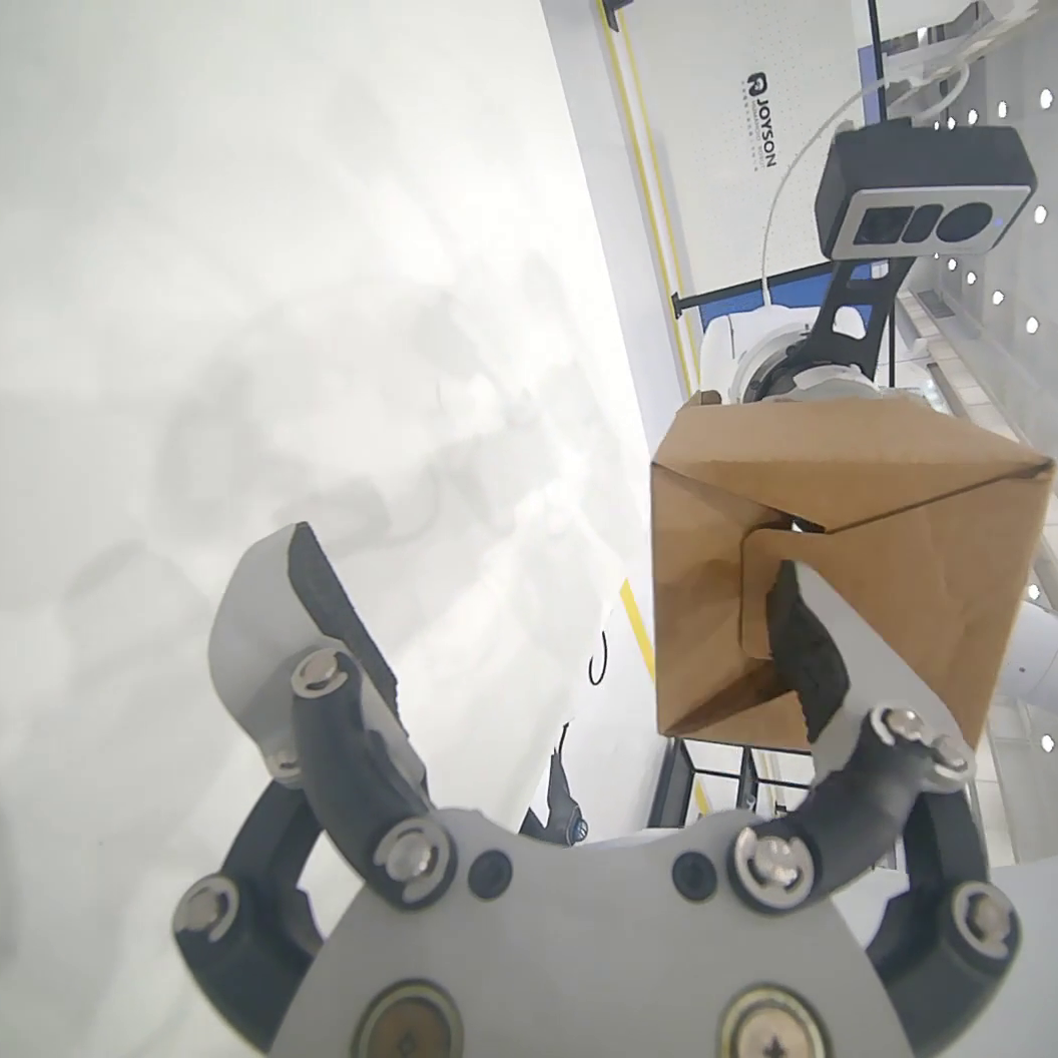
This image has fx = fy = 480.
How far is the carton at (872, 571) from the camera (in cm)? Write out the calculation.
Actual size ≈ 8.7 cm
Edge pixels: (653, 573), (1029, 570)
Apparent size = √((1029 − 653)² + (573 − 570)²) = 376 px
Depth = focal length × actual size / apparent size = 480 × 8.7 / 376 = 11.1 cm
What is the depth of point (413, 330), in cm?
27.7
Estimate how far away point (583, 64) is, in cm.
197.0
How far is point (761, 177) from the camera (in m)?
2.314
